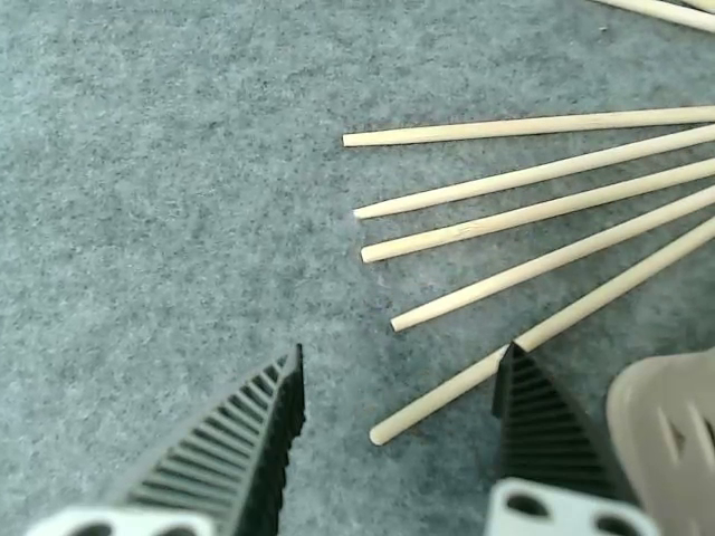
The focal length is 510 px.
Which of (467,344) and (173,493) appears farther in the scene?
(467,344)

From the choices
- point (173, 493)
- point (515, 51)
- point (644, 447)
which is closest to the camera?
point (173, 493)

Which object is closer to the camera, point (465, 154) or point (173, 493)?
point (173, 493)

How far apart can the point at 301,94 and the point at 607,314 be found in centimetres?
12.2

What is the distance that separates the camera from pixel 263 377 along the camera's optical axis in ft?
0.363

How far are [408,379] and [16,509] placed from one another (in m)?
0.116

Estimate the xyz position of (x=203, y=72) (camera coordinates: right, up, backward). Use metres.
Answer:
(-0.050, 0.067, -0.178)

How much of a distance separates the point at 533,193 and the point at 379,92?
6.1cm

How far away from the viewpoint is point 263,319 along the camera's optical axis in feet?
0.510

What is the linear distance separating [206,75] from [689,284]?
0.173 m

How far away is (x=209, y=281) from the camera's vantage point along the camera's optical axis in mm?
159

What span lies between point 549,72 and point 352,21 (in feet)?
0.231

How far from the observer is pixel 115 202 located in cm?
16.7

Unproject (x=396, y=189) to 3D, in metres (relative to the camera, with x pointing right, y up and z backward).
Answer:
(0.016, 0.024, -0.165)

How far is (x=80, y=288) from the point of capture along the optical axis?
0.159m

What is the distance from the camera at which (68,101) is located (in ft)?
0.580

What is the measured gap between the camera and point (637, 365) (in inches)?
5.89

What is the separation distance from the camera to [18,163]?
171 millimetres

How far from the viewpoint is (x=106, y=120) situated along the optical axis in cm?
17.5

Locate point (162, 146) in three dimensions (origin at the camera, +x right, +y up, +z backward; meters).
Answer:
(-0.062, 0.039, -0.171)

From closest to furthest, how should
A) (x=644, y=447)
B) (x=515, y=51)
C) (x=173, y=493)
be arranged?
(x=173, y=493) < (x=644, y=447) < (x=515, y=51)

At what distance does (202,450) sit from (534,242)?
117 millimetres
